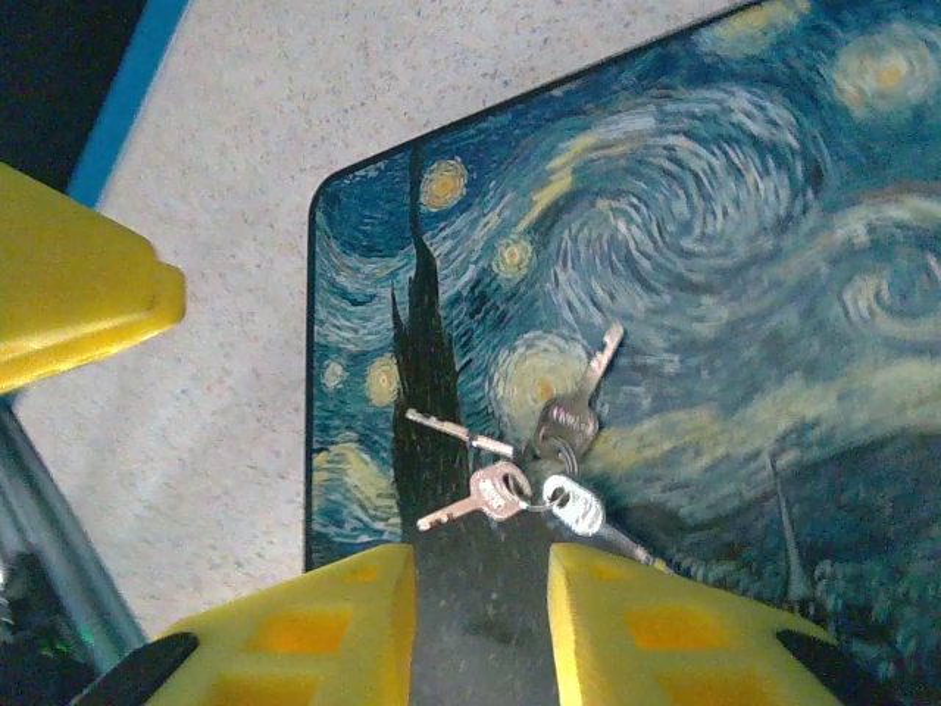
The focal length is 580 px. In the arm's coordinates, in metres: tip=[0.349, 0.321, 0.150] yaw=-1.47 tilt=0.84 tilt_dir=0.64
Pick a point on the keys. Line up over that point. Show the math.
Keys: pixel (522, 478)
Spot straight below the gripper: (589, 548)
Error right in the image ≈ -0.016 m
Error up in the image ≈ 0.017 m
Image right, in the arm's axes = (cos(yaw), sin(yaw)) = (cos(-1.47), sin(-1.47)) = (0.101, -0.995)
Image up, in the arm's axes = (-sin(yaw), cos(yaw)) = (0.995, 0.101)
Move = error right × image right + error up × image up = -0.016 × (0.101, -0.995) + 0.017 × (0.995, 0.101) = (0.015, 0.018) m
Target = tip + move = (0.349, 0.321) + (0.015, 0.018) = (0.364, 0.339) m
Distance to move = √(0.015² + 0.018²) = 0.023 m
Lined up already (within 0.02 m)? 0.023 ≥ 0.02, so no
